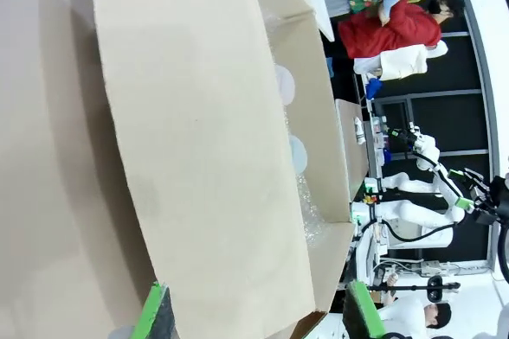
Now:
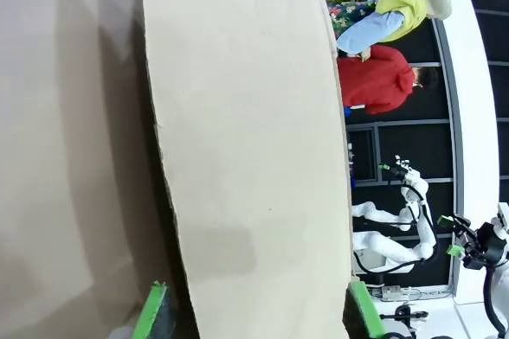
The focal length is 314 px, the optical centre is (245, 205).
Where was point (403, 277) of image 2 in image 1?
[442, 251]
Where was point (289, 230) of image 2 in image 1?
[218, 138]
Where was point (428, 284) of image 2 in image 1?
[467, 260]
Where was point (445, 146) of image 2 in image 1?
[479, 117]
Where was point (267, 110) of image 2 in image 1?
[191, 47]
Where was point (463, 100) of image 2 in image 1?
[493, 69]
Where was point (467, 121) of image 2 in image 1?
[499, 90]
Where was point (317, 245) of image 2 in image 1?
[249, 154]
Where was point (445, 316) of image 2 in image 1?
[482, 292]
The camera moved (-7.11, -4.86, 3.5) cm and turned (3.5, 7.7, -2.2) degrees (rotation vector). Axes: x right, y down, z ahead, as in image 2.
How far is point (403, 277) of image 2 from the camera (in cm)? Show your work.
Match in image 1: (442, 251)
Lens distortion: too large to triangulate
Depth by eye ≈ 466.2 cm
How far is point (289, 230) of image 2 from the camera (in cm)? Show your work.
Match in image 1: (218, 138)
Lens distortion: small
Without the rotation = (218, 138) rotated by (-3.5, -7.7, 2.2) degrees = (178, 155)
Disparity in x = 178 - 289 = -111 px
Pixels from centre = 178 - 245 = -67 px
Depth = (focal length · move right - pixels from centre · move ahead) / disparity = (314 · (-7.11) - (-67) · 3.5) / (-111) = (-2232.54 - (-234.5)) / (-111) = -1998.04 / (-111) = 18.0 cm
